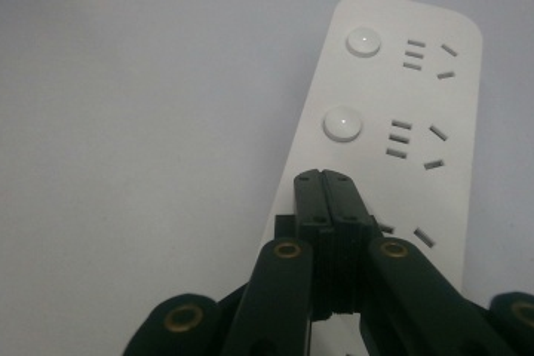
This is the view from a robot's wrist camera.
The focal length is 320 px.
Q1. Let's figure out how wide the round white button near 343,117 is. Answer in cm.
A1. 1.4 centimeters.

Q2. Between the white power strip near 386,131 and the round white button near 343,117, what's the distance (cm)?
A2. 1.7 centimeters.

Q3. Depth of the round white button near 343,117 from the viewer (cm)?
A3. 12.5 centimeters.

